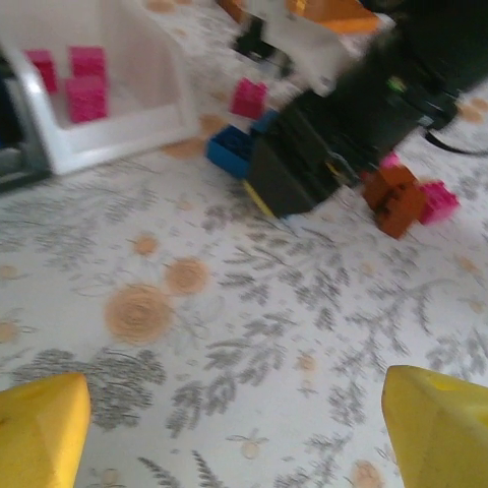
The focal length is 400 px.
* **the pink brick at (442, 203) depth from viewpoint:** 0.333 m
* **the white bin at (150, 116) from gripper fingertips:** 0.256 m
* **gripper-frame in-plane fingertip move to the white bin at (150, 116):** Left 0.062 m; up 0.028 m
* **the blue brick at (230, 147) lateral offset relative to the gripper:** Left 0.001 m
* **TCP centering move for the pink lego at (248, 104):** Right 0.017 m; up 0.027 m
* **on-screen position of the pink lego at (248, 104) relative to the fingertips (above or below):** Above
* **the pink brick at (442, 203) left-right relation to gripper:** Right
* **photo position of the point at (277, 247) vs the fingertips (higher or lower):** Higher
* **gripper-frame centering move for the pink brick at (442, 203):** Right 0.179 m; down 0.043 m
